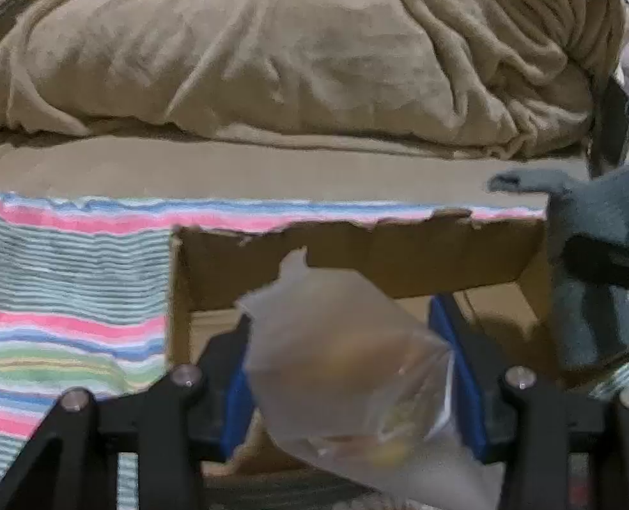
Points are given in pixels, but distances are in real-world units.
I want to know how far the point at (163, 39) is from the point at (398, 244). Answer in a sentence.
The point at (163, 39) and the point at (398, 244) are 31.6cm apart.
Do you think the point at (128, 372) or the point at (504, 80) is closer to the camera? Answer in a sentence.
In the depth comparison of the point at (128, 372) and the point at (504, 80), the closer one is the point at (128, 372).
Tell me if the point at (74, 253) is beyond 10cm from the camera.
Yes.
Taking the point at (398, 244) as the reference, how far behind it is the point at (163, 39) in depth? Answer in a sentence.
The range offset of the point at (163, 39) beyond the point at (398, 244) is 10.7cm.
Of the point at (325, 396) and the point at (116, 265), which lies nearer to the camera? Answer in a sentence.
Of the point at (325, 396) and the point at (116, 265), the lower depth value goes to the point at (325, 396).
